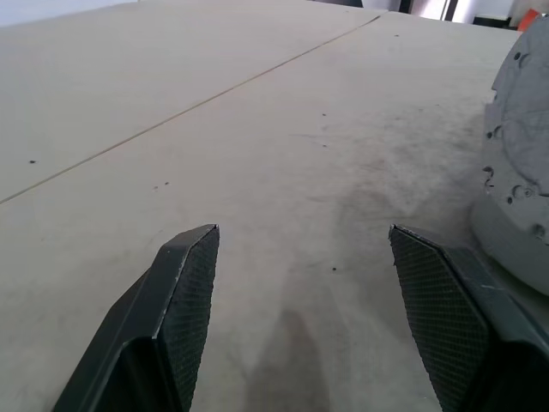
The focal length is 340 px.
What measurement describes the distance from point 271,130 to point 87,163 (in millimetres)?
112

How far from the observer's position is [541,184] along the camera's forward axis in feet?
0.346

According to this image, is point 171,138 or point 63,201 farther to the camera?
point 171,138

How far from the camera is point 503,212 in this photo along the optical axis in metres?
0.126

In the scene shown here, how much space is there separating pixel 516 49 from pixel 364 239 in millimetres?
91

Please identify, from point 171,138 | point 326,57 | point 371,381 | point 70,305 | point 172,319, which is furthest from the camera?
point 326,57

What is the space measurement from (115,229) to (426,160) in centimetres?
16.9

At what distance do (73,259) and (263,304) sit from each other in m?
0.080

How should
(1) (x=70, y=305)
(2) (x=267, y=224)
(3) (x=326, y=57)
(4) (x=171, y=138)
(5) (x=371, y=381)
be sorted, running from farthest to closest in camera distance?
(3) (x=326, y=57), (4) (x=171, y=138), (2) (x=267, y=224), (1) (x=70, y=305), (5) (x=371, y=381)

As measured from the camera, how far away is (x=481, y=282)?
0.066 m

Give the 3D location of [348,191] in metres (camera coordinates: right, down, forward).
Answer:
(0.038, -0.008, 0.172)

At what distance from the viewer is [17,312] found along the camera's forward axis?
115mm

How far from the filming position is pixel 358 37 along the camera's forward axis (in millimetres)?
410

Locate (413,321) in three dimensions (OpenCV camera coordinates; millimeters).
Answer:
(40, 33, 96)

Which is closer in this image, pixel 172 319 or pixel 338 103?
pixel 172 319

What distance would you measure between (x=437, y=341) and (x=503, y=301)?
0.063 feet

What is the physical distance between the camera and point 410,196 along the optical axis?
0.169m

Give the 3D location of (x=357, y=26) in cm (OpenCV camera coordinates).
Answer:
(11.7, -25.5, 46.9)

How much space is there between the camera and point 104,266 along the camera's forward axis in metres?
0.131

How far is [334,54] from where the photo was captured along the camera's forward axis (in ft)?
1.152

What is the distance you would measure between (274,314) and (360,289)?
0.033m

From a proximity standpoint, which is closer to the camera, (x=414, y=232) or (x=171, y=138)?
(x=414, y=232)

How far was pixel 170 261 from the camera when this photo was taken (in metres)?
0.074
